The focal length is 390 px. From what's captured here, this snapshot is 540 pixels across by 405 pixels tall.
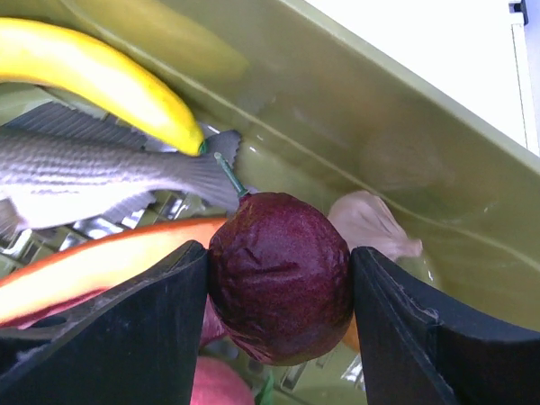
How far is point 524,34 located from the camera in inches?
12.54

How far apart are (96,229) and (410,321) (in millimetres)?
194

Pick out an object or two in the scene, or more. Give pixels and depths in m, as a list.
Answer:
- banana (43,64): 0.199 m
- orange melon slice (70,270): 0.201 m
- peach (220,392): 0.196 m
- grey toy fish (43,176): 0.202 m

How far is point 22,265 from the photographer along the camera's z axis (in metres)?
0.231

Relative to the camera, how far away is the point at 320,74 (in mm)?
131

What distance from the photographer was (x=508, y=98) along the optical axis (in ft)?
1.009

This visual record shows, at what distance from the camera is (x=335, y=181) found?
9.34 inches

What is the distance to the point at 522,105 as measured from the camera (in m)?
0.314

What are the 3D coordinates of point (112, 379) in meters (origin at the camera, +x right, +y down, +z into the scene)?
(-0.027, 0.030, 0.067)

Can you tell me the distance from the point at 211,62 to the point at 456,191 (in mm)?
121

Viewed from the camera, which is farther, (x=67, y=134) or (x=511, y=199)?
(x=67, y=134)

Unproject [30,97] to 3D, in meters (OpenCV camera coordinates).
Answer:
(-0.139, -0.061, 0.229)

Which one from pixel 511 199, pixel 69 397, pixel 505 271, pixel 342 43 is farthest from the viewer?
pixel 505 271

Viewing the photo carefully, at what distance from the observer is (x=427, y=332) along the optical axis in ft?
0.226

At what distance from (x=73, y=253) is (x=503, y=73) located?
1.106 feet

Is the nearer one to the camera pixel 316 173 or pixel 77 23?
pixel 77 23

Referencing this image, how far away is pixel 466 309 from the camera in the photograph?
8.3 centimetres

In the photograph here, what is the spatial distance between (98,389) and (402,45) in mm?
305
